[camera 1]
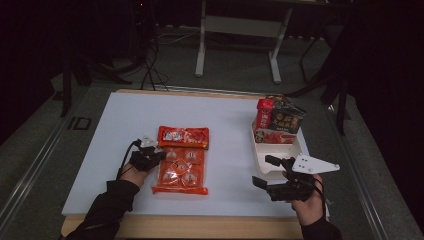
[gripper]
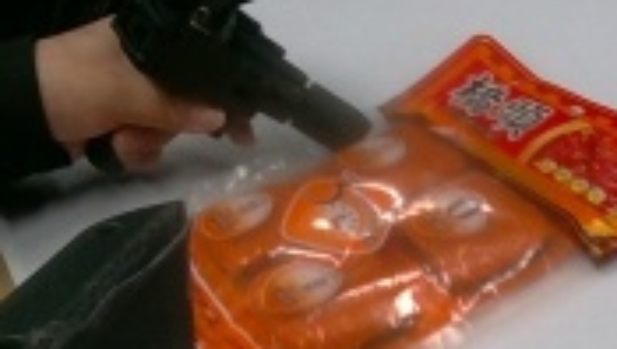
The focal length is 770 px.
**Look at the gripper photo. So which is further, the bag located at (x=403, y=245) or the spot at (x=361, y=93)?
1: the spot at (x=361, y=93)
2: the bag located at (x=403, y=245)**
1

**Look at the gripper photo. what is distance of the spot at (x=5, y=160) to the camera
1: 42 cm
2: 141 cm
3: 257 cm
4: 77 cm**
1

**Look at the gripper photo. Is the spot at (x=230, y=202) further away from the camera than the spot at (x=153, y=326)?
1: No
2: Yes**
2

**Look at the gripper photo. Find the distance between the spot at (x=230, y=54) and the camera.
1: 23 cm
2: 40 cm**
2

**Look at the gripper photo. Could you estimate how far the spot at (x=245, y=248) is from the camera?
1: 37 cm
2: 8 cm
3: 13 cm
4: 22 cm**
1

